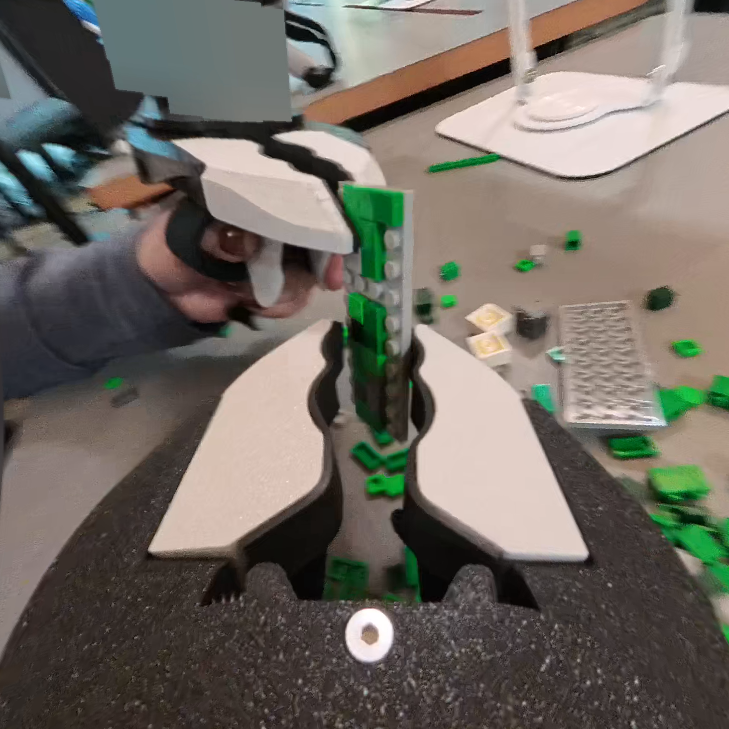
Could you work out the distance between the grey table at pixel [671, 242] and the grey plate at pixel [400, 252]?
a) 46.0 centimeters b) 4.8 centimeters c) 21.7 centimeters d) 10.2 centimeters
c
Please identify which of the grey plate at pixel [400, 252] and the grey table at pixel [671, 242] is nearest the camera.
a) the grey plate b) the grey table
a
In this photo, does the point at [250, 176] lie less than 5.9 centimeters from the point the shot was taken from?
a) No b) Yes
a
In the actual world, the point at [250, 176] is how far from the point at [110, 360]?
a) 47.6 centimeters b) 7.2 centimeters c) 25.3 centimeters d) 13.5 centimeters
c
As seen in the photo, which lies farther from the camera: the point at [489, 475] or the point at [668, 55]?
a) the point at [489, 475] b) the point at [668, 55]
b
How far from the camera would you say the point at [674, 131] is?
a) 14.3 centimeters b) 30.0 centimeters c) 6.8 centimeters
b
